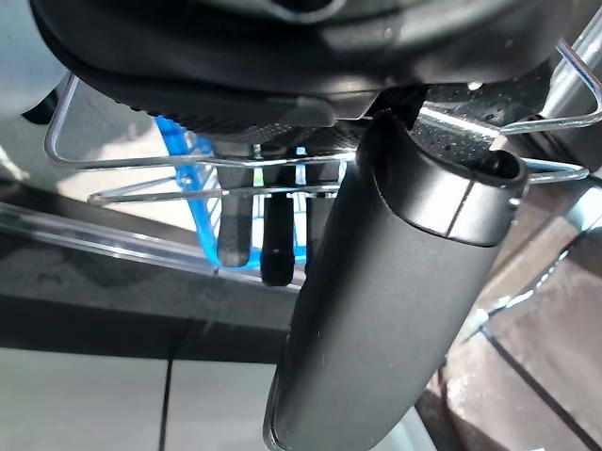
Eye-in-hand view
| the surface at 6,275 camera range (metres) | 0.474 |
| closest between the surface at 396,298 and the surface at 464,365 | surface at 396,298 |
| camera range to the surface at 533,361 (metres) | 0.792 |
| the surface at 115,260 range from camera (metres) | 0.512 |
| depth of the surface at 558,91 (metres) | 0.485 |
